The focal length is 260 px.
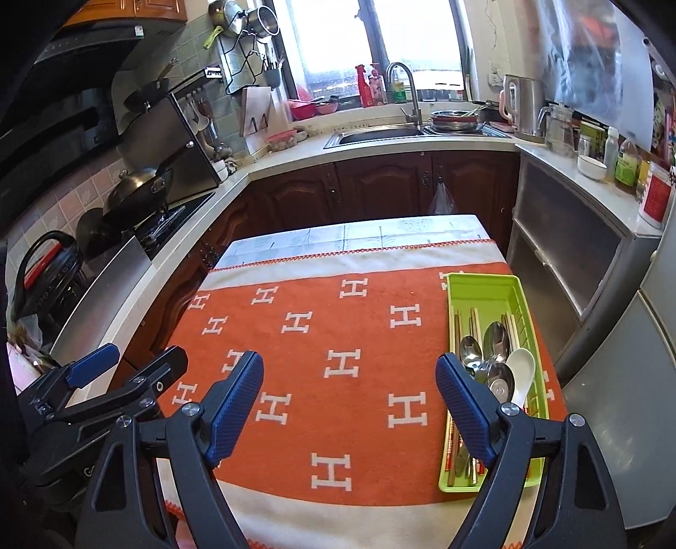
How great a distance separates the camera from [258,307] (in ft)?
1.614

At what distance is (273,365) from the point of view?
0.389 meters

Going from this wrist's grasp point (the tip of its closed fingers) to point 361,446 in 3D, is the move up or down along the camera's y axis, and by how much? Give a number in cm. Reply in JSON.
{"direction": "down", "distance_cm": 15.6}

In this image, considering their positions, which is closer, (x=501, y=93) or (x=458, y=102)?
(x=501, y=93)

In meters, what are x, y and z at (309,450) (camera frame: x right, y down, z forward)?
(-0.051, 0.205, 0.284)

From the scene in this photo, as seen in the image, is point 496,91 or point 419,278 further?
point 496,91

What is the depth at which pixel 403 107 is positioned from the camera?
1.144 metres

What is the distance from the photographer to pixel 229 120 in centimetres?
90.4

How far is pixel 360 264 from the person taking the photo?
1.741 feet

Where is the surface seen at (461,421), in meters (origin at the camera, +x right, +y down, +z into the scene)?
(0.045, 0.053, 0.088)

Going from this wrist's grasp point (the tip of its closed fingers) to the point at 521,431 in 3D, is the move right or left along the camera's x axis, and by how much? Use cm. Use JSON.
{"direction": "right", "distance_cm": 5.6}

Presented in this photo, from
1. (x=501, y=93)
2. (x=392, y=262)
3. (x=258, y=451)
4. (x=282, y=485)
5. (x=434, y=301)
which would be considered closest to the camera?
(x=282, y=485)

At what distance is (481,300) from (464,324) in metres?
0.064

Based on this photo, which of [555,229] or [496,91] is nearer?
[555,229]

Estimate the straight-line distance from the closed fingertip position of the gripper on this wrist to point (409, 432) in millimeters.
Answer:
220

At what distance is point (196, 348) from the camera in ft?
1.434

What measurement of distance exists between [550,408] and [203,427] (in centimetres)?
38.8

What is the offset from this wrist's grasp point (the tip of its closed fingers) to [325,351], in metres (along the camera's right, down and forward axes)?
(-0.037, 0.058, 0.264)

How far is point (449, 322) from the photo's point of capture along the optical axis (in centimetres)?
36.2

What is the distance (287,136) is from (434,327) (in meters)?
1.179

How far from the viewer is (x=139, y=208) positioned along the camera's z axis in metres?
0.574

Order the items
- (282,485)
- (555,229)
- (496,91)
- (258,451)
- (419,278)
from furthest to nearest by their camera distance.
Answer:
(496,91), (555,229), (419,278), (258,451), (282,485)

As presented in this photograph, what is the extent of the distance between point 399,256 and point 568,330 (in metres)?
0.634

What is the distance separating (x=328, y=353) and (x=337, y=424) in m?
0.115

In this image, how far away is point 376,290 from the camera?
467mm

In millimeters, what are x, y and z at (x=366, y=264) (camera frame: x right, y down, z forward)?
(35, -52, 525)

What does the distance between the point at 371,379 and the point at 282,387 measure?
13.3cm
